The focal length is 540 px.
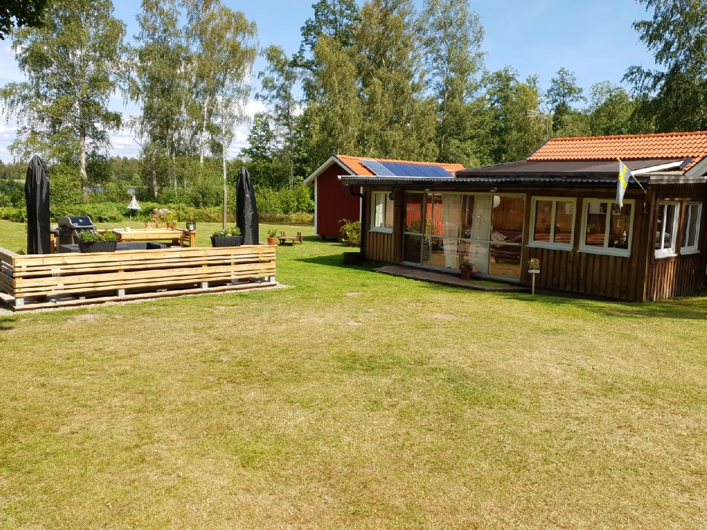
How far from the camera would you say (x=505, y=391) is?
20.0ft

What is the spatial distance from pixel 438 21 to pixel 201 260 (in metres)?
36.9

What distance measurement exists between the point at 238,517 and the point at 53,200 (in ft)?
103

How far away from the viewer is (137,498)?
3914mm

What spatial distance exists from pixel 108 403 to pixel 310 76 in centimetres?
4258

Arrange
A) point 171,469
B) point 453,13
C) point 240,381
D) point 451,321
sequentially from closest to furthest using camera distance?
point 171,469, point 240,381, point 451,321, point 453,13

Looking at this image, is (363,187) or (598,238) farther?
(363,187)

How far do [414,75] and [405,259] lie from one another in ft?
88.7

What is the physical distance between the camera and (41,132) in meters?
33.9

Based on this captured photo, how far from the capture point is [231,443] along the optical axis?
188 inches

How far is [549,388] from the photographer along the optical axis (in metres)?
6.20

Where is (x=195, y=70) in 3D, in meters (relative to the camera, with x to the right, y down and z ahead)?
(-11.42, -14.04, 39.50)

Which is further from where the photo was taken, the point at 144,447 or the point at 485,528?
the point at 144,447

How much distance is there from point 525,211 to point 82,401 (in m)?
10.7

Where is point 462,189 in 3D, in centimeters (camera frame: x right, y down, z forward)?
(290, -202, 1440)

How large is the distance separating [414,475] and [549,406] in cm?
212

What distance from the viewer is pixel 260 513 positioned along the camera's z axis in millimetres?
3774

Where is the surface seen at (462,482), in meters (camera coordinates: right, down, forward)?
(0.85, 1.68, 4.19)

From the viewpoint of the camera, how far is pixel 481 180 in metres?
13.4

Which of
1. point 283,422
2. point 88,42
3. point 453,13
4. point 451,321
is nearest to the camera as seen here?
point 283,422

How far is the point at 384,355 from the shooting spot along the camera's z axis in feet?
24.3

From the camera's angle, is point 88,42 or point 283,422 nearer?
point 283,422

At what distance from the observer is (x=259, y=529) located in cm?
359
